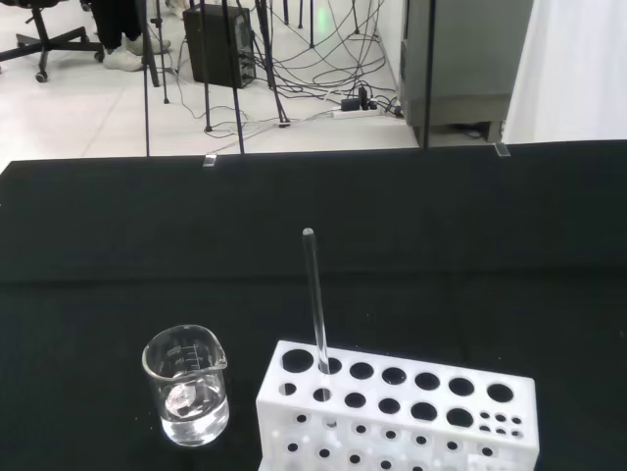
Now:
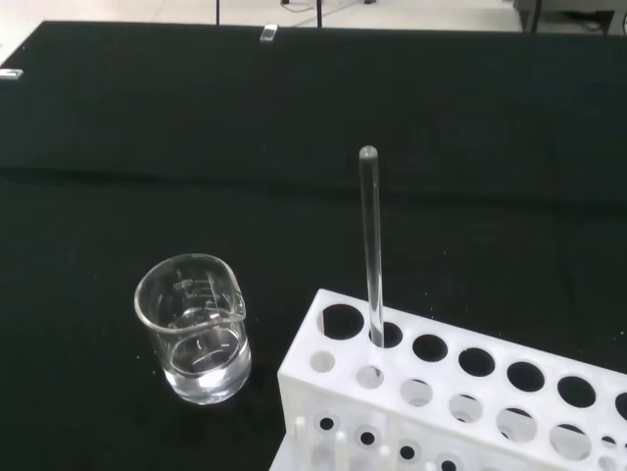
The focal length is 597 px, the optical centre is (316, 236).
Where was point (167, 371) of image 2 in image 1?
[164, 420]
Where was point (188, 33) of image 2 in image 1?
[143, 166]
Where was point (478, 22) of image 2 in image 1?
[380, 138]
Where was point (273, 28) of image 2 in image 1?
[213, 157]
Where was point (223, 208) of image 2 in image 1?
[191, 299]
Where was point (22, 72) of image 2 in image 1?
[1, 206]
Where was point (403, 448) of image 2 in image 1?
[351, 457]
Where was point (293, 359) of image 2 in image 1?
[266, 389]
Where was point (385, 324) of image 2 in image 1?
[329, 358]
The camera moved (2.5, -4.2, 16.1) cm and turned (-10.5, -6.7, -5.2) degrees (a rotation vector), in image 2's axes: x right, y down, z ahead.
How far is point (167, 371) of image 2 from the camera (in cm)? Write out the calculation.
Same point in image 1: (164, 420)
Lens distortion: small
Corrected for the turn = (164, 420) rotated by (10.5, 6.7, 5.2) degrees = (230, 292)
Shift in y = 292 - 371 = -79 px
Pixels from centre = 292 - 236 = 56 px
Depth = (focal length * move down - pixels from centre * move ahead) / shift = (597 * (-4.2) - 56 * 16.1) / (-79) = (-2507.4 - 901.6) / (-79) = -3409 / (-79) = 43.2 cm
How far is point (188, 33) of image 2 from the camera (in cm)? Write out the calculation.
Same point in image 1: (143, 166)
Lens distortion: small
Corrected for the turn = (143, 166) rotated by (10.5, 6.7, 5.2) degrees = (223, 42)
Shift in x = 223 - 188 = 35 px
Pixels from centre = 223 - 316 = -93 px
Depth = (focal length * move right - pixels from centre * move ahead) / shift = (597 * 2.5 - (-93) * 16.1) / 35 = (1492.5 - (-1497.3)) / 35 = 2989.8 / 35 = 85.4 cm
